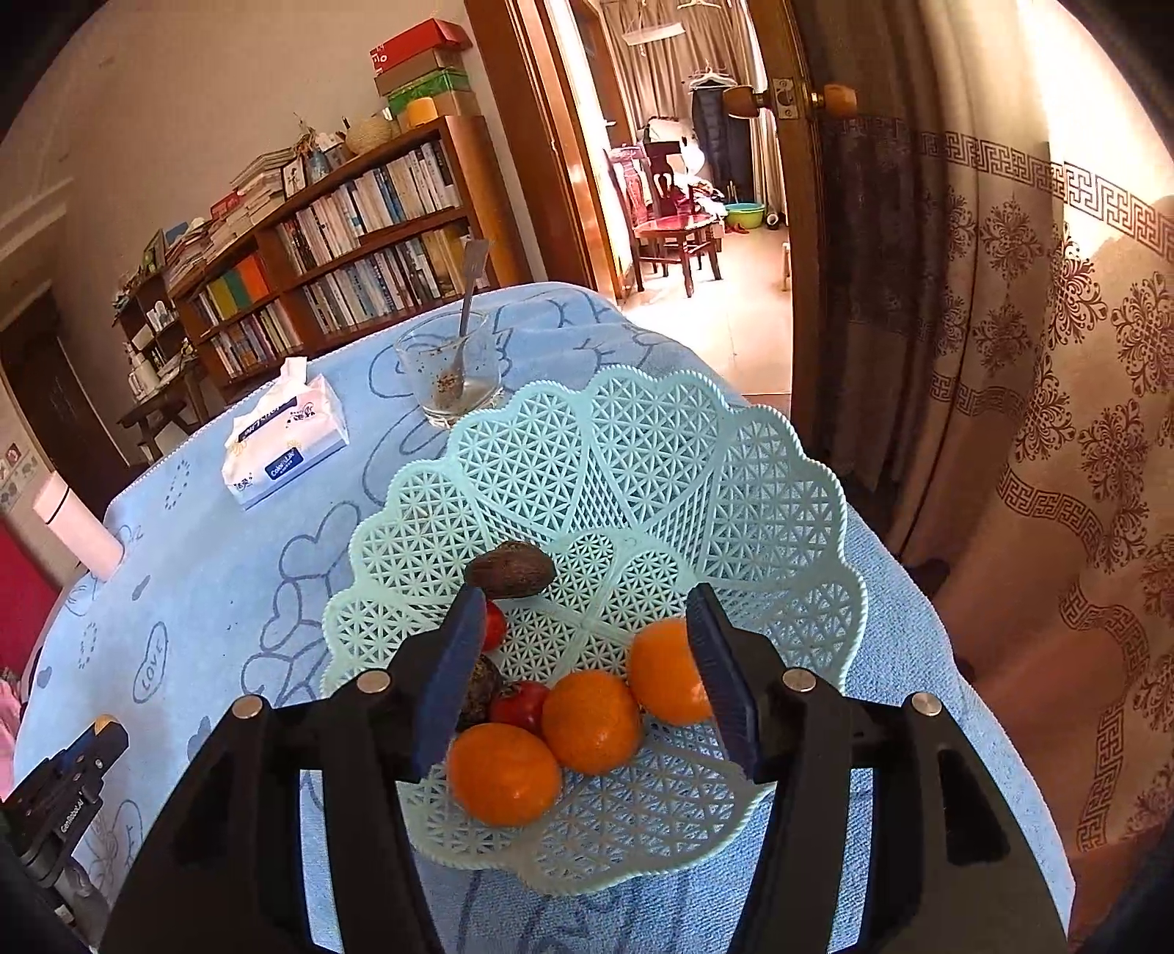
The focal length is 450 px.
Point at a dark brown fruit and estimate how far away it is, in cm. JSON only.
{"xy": [515, 571], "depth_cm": 19.2}
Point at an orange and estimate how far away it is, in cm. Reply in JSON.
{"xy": [503, 773], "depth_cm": 11.7}
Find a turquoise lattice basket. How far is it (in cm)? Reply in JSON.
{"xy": [654, 488], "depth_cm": 21.5}
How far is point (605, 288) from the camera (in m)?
1.442
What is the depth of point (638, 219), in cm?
247.2
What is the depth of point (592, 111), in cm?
193.9
